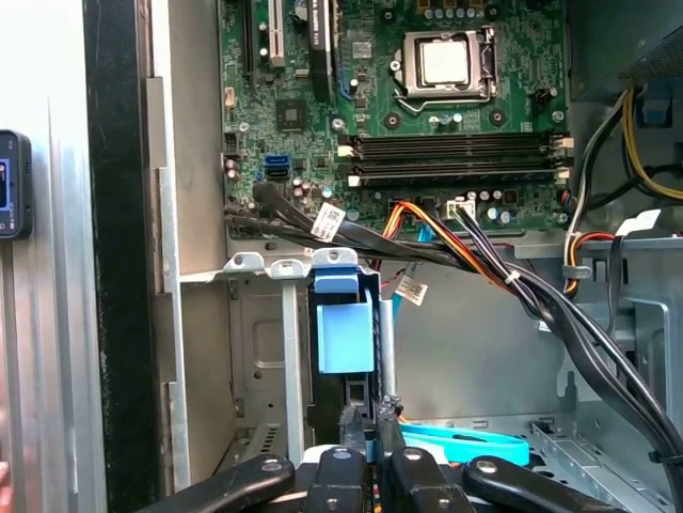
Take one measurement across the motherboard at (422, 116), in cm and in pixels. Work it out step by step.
Actual span ~ 24.2 cm
Edge pixels: (223, 116), (565, 116)
Apparent span = 565 - 223 = 342 px
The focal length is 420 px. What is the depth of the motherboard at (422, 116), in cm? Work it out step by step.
Distance = focal length * actual span / apparent span = 420 * 24.2 / 342 = 29.7 cm
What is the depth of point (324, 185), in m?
0.297
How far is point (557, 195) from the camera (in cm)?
29.8
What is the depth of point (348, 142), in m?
0.285
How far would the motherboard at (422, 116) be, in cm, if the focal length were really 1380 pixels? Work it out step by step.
Distance = focal length * actual span / apparent span = 1380 * 24.2 / 342 = 97.6 cm
